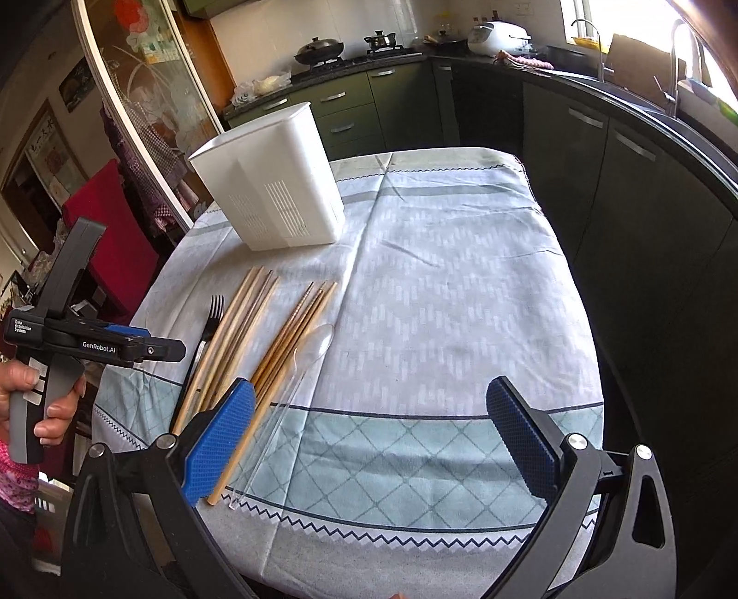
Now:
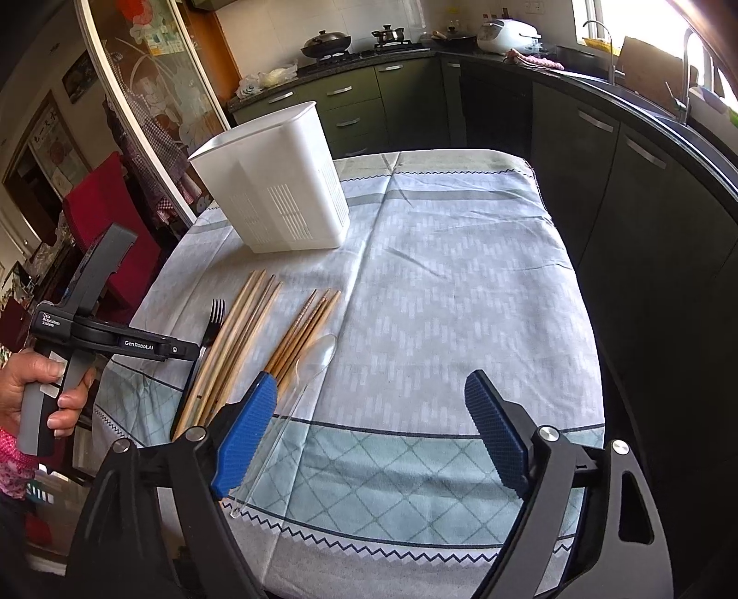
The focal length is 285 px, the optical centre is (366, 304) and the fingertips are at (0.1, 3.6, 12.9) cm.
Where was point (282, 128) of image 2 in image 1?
[278, 126]
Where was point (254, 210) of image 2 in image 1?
[253, 208]
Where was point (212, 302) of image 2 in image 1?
[212, 298]
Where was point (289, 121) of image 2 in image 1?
[286, 120]
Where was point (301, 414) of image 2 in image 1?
[300, 401]
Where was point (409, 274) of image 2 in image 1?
[404, 264]
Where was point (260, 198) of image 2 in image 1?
[258, 196]
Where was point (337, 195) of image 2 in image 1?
[333, 193]
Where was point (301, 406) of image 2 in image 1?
[299, 393]
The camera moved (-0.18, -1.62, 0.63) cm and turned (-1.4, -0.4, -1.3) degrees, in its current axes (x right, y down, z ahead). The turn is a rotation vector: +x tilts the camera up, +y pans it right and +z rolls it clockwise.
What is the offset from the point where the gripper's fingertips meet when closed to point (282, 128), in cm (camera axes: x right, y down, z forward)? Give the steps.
Same point in image 1: (278, 126)
Lens distortion: too large to triangulate
Depth ≈ 19.5 cm
Right of the camera ≈ -7.0 cm
Down from the camera ≈ -14.5 cm
Offset = (right, down, depth) − fingertips = (-7.0, -14.5, 19.5) − (0.1, 3.6, 12.9) = (-7.1, -18.1, 6.6) cm
Between the fingers? no
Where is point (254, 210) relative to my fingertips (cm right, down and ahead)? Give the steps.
Same point in image 1: (253, 208)
Lens distortion: too large to triangulate
Depth ≈ 28.3 cm
Right of the camera ≈ -12.3 cm
Down from the camera ≈ -10.3 cm
Offset = (right, down, depth) − fingertips = (-12.3, -10.3, 28.3) − (0.1, 3.6, 12.9) = (-12.4, -13.9, 15.4) cm
Between the fingers? no
